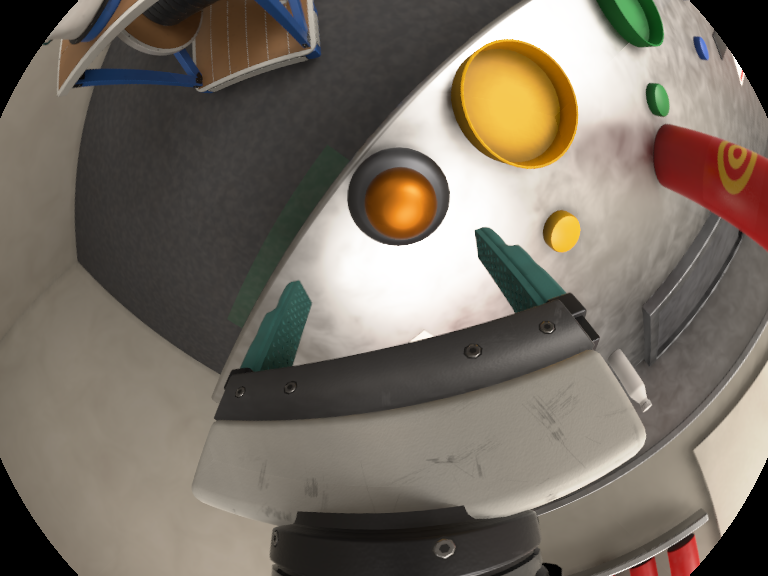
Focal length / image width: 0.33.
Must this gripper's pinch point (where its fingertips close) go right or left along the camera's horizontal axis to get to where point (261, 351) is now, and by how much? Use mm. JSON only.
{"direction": "left", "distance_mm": 58}

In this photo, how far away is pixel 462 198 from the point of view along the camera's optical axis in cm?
28.1

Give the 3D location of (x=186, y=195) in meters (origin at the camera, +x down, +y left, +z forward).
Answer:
(-0.506, 1.079, 1.022)

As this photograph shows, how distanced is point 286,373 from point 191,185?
1475mm

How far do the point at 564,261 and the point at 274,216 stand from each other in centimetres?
119.8

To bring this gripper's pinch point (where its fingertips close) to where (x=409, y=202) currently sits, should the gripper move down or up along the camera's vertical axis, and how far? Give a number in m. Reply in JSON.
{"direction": "up", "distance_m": 0.068}

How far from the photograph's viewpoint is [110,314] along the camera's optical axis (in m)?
1.293

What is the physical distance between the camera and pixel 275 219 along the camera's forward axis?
1.147 metres

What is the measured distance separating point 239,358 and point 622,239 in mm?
766

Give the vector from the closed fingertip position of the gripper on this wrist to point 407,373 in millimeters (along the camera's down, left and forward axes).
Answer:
(33, -3, -94)

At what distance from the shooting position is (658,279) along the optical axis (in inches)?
13.92

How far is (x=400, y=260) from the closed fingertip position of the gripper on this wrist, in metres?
0.178

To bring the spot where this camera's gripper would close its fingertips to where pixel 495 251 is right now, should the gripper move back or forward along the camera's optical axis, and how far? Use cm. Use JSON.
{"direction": "back", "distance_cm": 3.9}

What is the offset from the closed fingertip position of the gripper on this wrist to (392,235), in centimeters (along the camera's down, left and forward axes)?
(-4.1, -0.6, 9.8)

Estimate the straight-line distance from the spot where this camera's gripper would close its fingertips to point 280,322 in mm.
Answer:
70

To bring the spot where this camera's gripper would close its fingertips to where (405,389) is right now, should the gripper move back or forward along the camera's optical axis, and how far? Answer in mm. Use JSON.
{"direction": "back", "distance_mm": 97}

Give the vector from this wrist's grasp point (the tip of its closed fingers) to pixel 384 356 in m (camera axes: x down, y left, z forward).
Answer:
(0.030, 0.002, -0.087)

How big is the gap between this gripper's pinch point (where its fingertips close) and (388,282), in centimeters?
19.4

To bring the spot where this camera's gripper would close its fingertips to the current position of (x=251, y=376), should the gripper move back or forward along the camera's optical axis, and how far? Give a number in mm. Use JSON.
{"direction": "back", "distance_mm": 79}

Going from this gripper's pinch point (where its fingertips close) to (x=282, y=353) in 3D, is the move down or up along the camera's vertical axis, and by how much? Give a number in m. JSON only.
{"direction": "down", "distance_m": 0.044}
